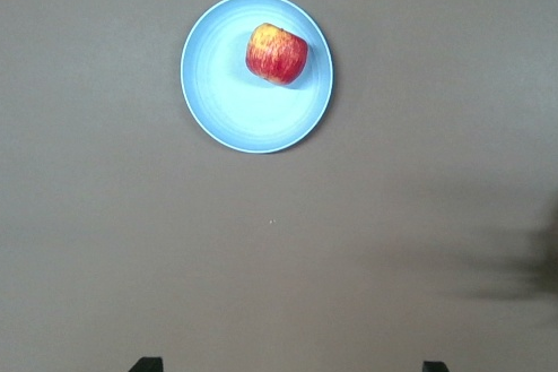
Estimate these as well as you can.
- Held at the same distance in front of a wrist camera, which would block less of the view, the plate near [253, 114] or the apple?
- the apple
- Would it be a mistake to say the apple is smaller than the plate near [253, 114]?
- no
